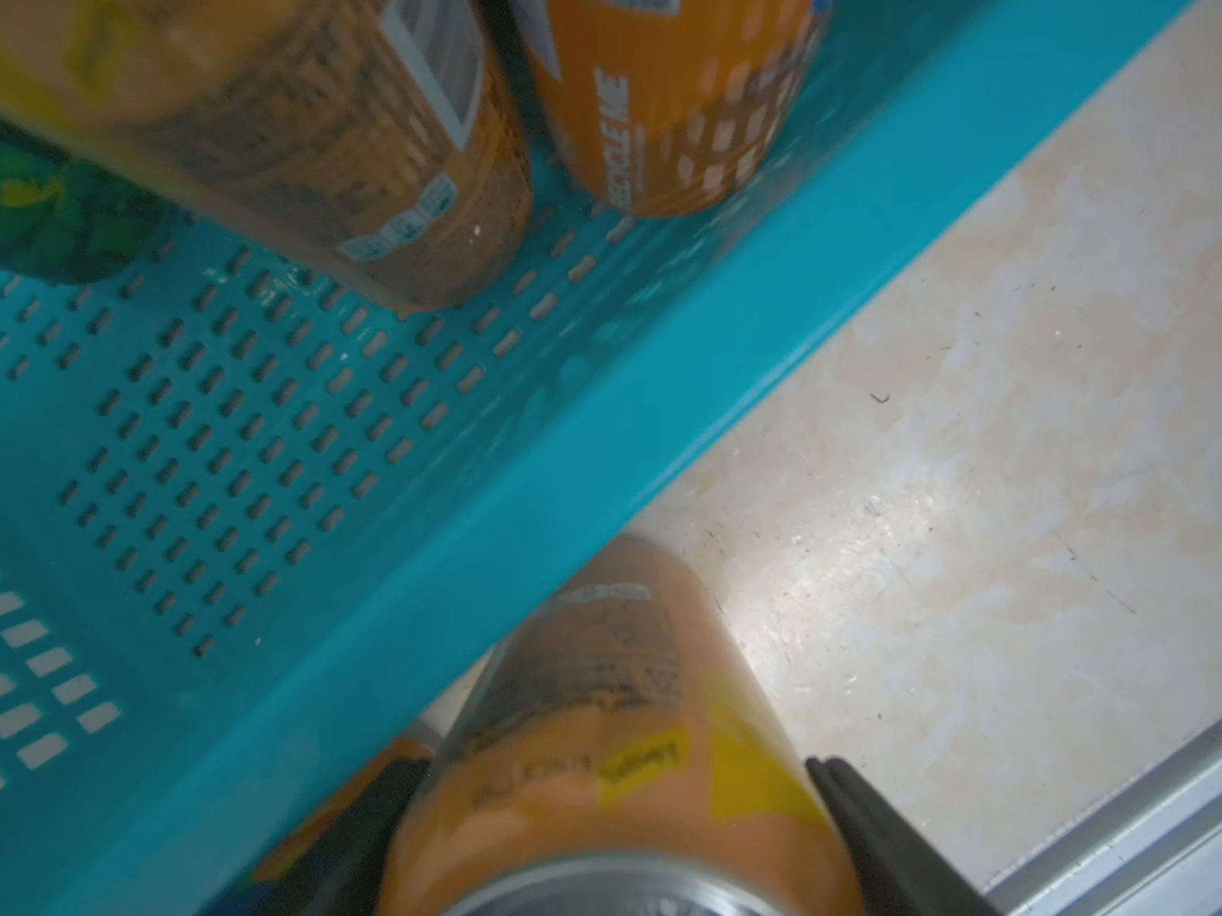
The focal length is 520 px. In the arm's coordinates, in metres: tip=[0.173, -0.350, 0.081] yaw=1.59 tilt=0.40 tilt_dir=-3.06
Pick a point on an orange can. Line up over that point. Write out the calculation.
Orange can: at (605, 653)
Spot straight below the gripper: (605, 629)
Error right in the picture ≈ 0.000 m
Error up in the picture ≈ 0.026 m (as if seen from straight overhead; perspective puts the point's pixel below the landing spot)
Picture right, in the arm's axes = (cos(yaw), sin(yaw)) = (cos(1.59), sin(1.59)) = (-0.019, 1.000)
Picture up, in the arm's axes = (-sin(yaw), cos(yaw)) = (-1.000, -0.019)
Move = error right × picture right + error up × picture up = 0.000 × (-0.019, 1.000) + 0.026 × (-1.000, -0.019) = (-0.026, 0.000) m
New position = tip + move = (0.173, -0.350) + (-0.026, 0.000) = (0.147, -0.350) m
Distance to move = √((-0.026)² + 0.000²) = 0.026 m
Lined up before moving (within 0.02 m)? 0.026 ≥ 0.02, so no
